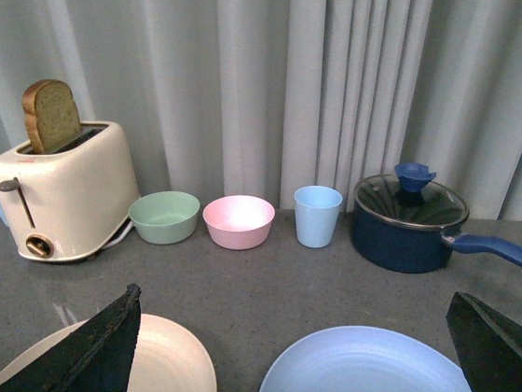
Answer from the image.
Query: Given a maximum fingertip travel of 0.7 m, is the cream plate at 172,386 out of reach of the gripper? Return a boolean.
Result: false
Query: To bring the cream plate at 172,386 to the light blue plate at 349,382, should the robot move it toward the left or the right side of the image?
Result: right
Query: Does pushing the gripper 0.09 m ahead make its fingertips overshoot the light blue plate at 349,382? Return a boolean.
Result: false
